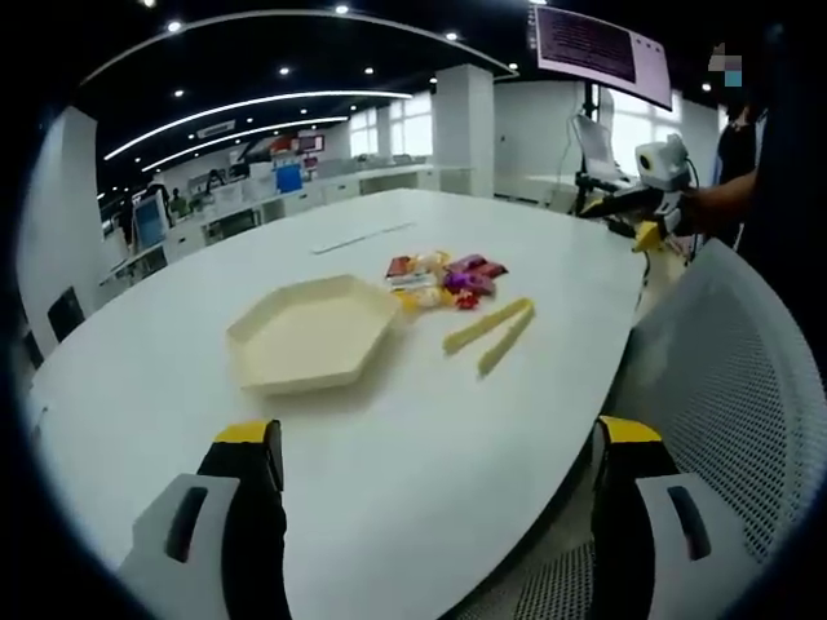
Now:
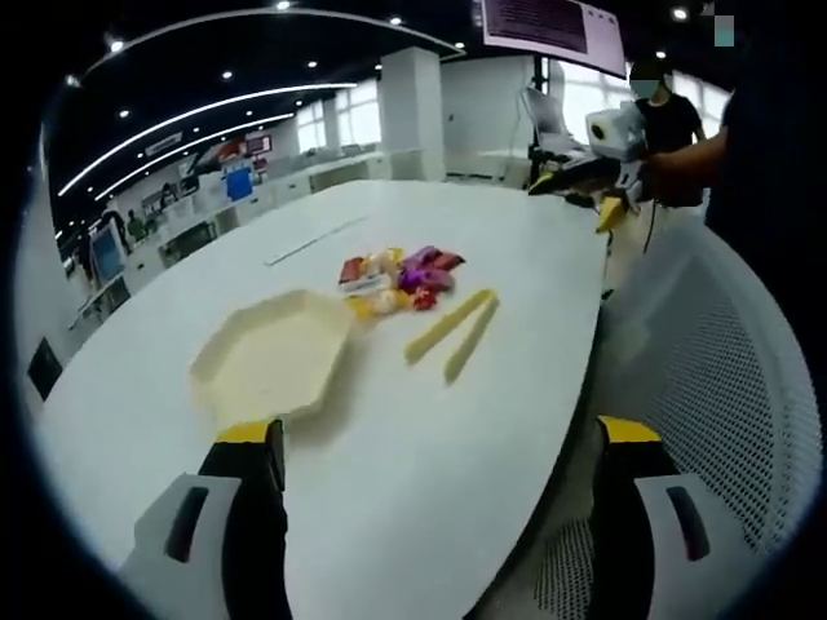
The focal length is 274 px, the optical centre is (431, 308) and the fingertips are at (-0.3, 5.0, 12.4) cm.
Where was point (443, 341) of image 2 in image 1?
[481, 338]
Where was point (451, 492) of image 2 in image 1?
[471, 479]
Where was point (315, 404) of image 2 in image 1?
[352, 375]
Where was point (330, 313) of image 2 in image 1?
[375, 300]
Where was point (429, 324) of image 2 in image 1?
[469, 322]
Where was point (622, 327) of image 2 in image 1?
[649, 350]
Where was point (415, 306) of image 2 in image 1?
[457, 305]
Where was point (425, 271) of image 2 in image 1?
[470, 275]
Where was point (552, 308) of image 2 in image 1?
[585, 323]
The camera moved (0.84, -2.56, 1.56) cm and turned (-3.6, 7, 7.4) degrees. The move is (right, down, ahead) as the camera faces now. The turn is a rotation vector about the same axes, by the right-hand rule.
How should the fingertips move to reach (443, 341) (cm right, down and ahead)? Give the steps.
Same point in image 1: (481, 338)
Lens distortion: small
With the camera's turn undone = (481, 338) rotated by (3.6, -7, -7.4) degrees = (449, 316)
Shift in y = 316 - 341 = -25 px
Pixels from centre = 316 - 308 = 8 px
Depth = (focal length * move down - pixels from centre * move ahead) / shift = (274 * (-2.56) - 8 * 1.56) / (-25) = (-701.44 - 12.48) / (-25) = -713.92 / (-25) = 28.6 cm
Right of the camera = (x - centre x) * depth / focal length = (443 - 431) * 28.6 / 274 = 1.3 cm
Down from the camera = (y - centre y) * depth / focal length = (341 - 308) * 28.6 / 274 = 3.4 cm
Offset = (right, down, depth) - fingertips = (1.3, 3.4, 28.6) - (-0.3, 5.0, 12.4) = (1.6, -1.6, 16.2) cm
Is that point where the fingertips would close? no
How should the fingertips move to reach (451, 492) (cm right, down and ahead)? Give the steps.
Same point in image 1: (471, 479)
Lens distortion: too large to triangulate
Depth by eye ~ 16.3 cm
Right of the camera ~ 1.4 cm
Down from the camera ~ 13.2 cm
Offset = (right, down, depth) - fingertips = (1.4, 13.2, 16.3) - (-0.3, 5.0, 12.4) = (1.7, 8.2, 3.9) cm
Is that point where the fingertips would close? no
